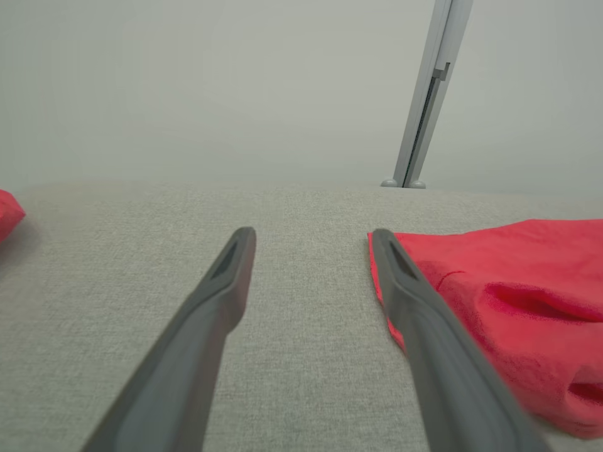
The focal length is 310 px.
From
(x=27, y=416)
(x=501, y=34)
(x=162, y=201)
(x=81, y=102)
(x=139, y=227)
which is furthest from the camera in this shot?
(x=81, y=102)

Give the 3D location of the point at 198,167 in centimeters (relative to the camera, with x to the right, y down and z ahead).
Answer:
(-23.2, -13.2, 70.8)

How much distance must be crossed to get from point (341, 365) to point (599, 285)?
0.199 metres

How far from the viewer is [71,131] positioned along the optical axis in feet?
2.174

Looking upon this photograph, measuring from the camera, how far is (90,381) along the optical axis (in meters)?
0.179

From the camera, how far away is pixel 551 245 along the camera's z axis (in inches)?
9.76

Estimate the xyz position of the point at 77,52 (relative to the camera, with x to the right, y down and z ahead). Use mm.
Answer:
(-420, -326, 574)

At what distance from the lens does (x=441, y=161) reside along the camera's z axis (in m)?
0.694

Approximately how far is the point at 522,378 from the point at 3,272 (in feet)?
1.188

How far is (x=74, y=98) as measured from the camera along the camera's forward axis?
62.2cm

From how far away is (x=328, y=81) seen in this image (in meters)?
0.598

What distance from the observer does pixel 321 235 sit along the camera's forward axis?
0.302 meters

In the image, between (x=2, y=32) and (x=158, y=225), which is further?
(x=2, y=32)

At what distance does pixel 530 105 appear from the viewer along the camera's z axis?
0.609m

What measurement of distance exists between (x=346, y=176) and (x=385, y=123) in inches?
5.82

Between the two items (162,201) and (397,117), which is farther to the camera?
(397,117)

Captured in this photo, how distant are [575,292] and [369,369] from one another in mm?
140

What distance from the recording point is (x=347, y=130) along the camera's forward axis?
2.147ft

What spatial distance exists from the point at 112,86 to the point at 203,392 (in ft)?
2.357

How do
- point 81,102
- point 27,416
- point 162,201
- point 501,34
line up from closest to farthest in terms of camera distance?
1. point 27,416
2. point 162,201
3. point 501,34
4. point 81,102

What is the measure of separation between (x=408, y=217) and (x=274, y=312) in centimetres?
19.6

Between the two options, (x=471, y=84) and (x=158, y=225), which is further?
(x=471, y=84)

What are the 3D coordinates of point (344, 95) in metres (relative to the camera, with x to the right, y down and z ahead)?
(0.087, -0.266, 0.613)
